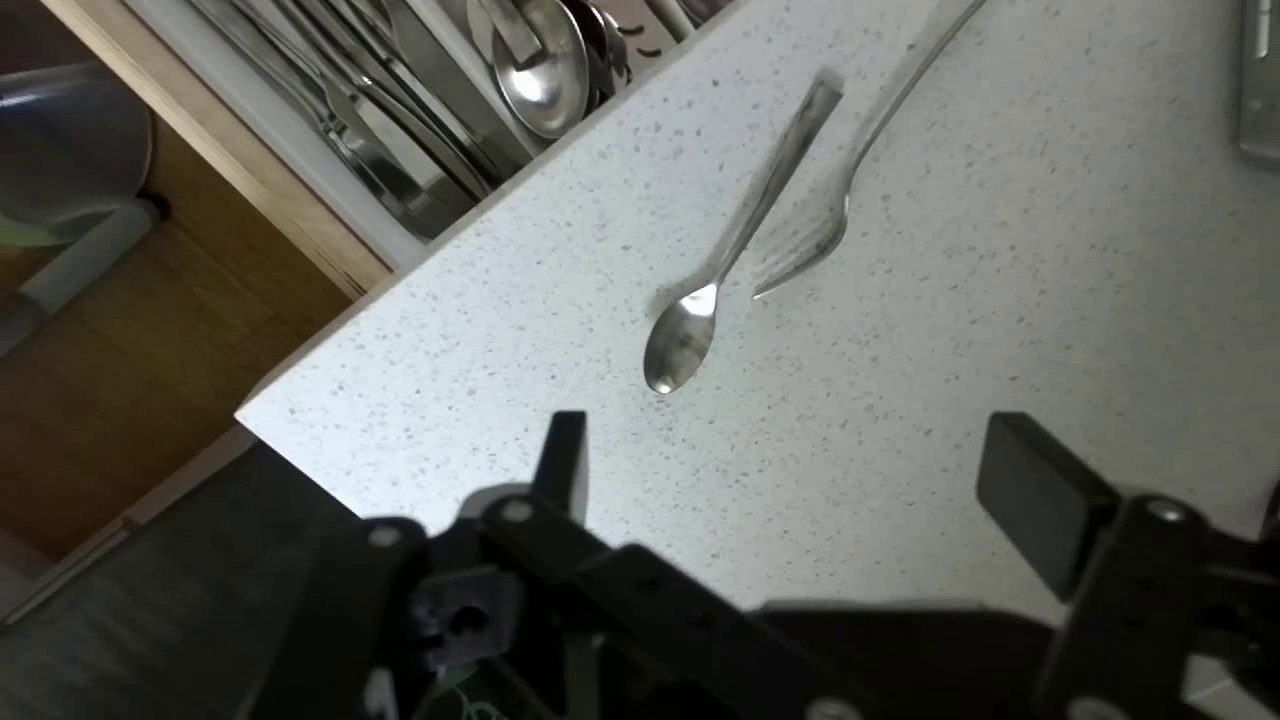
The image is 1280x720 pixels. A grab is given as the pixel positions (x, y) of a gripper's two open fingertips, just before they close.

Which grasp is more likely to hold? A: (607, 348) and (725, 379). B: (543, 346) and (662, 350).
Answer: A

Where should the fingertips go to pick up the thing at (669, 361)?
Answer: [[632, 321], [720, 356]]

